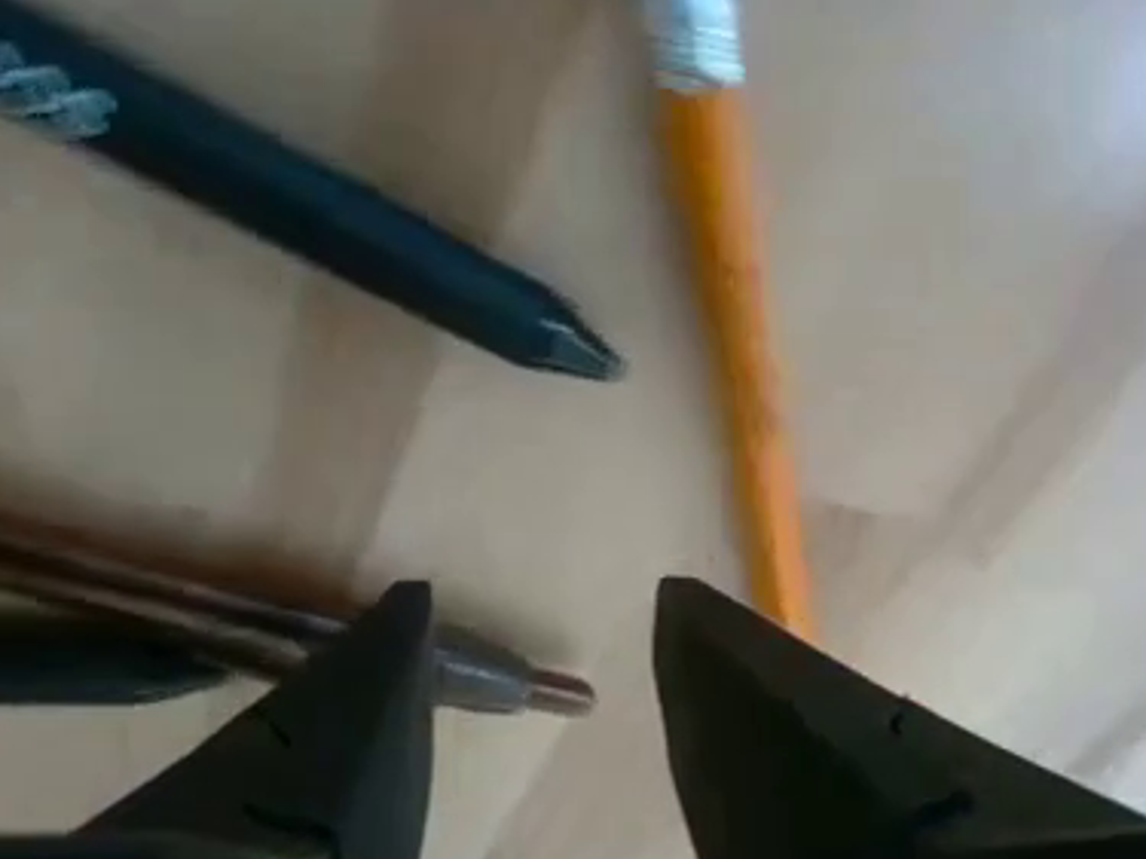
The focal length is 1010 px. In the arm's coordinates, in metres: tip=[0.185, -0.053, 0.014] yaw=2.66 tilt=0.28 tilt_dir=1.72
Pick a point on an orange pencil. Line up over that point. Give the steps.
Orange pencil: pixel (728, 282)
Where the gripper would land: (517, 492)
Gap right in the picture ~ 0.024 m
Gap up in the picture ~ 0.030 m
Picture right, in the arm's axes = (cos(yaw), sin(yaw)) = (cos(2.66), sin(2.66)) = (-0.886, 0.463)
Picture up, in the arm's axes = (-sin(yaw), cos(yaw)) = (-0.463, -0.886)
Move = gap right * picture right + gap up * picture up = 0.024 * (-0.886, 0.463) + 0.030 * (-0.463, -0.886) = (-0.035, -0.015) m
New position = tip + move = (0.185, -0.053) + (-0.035, -0.015) = (0.150, -0.068) m
Distance to move = sqrt((-0.035)**2 + (-0.015)**2) = 0.038 m
Lined up before moving (within 0.02 m)? 0.038 >= 0.02, so no
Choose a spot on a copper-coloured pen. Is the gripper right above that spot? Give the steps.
Copper-coloured pen: pixel (160, 606)
Where the gripper would land: (517, 492)
Gap right in the picture ~ -0.046 m
Gap up in the picture ~ -0.007 m
Picture right, in the arm's axes = (cos(yaw), sin(yaw)) = (cos(2.66), sin(2.66)) = (-0.886, 0.463)
Picture up, in the arm's axes = (-sin(yaw), cos(yaw)) = (-0.463, -0.886)
Move = gap right * picture right + gap up * picture up = -0.046 * (-0.886, 0.463) + (-0.007) * (-0.463, -0.886) = (0.044, -0.015) m
New position = tip + move = (0.185, -0.053) + (0.044, -0.015) = (0.229, -0.068) m
Distance to move = sqrt(0.044**2 + (-0.015)**2) = 0.046 m
Lined up (within 0.02 m)? 0.046 >= 0.02, so no
